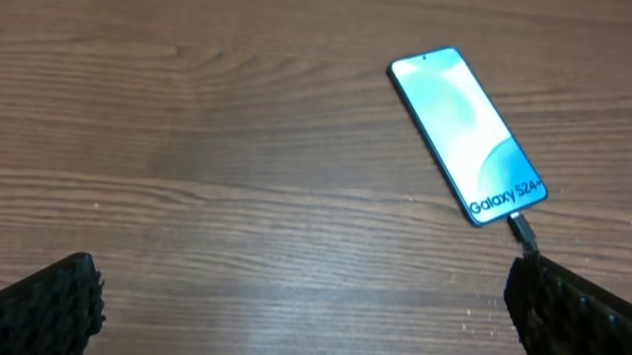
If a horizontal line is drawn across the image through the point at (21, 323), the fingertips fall above it.
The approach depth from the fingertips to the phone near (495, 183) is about 20.5 centimeters.
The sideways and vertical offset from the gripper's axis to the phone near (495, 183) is 15.9 centimeters to the right and 10.8 centimeters down.
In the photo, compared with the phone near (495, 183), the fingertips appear lower.
